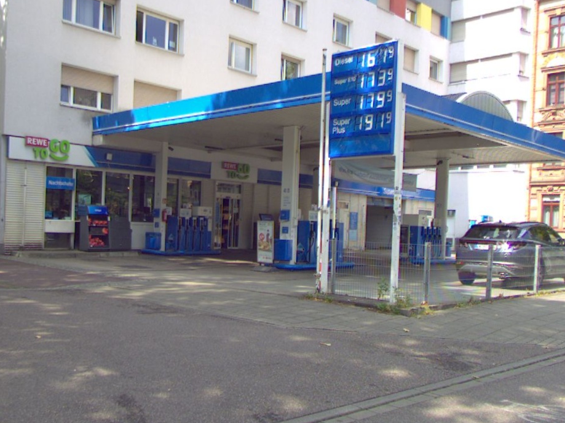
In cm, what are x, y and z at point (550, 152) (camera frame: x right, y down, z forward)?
(1012, -214, 2576)

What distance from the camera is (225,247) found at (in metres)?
27.5

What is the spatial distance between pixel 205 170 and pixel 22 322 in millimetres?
18875

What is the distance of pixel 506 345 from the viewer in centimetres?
861

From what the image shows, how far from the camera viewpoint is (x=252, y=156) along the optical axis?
2823cm

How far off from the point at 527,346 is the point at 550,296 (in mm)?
5355

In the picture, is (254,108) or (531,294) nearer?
(531,294)

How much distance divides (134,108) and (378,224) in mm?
24141

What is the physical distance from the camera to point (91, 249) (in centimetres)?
2063

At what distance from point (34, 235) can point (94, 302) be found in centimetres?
1166

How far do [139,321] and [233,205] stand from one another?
19.7 metres

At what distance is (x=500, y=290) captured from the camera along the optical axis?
15283 millimetres

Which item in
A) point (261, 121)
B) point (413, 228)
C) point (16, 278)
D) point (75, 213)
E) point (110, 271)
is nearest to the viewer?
point (16, 278)

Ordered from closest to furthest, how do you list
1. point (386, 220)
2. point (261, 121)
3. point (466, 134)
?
1. point (261, 121)
2. point (466, 134)
3. point (386, 220)

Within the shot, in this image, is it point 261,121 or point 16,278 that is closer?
point 16,278

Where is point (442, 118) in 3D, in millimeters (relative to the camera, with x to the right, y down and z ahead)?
(4246, -2439, 17787)

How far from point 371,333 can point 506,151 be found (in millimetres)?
19314

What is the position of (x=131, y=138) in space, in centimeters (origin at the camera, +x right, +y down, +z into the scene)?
(-560, -264, 2218)

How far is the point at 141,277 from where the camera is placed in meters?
13.8

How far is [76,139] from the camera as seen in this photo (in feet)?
69.1

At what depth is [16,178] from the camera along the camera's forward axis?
19402 millimetres

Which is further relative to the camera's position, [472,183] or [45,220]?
[472,183]

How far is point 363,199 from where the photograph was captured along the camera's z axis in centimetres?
3581
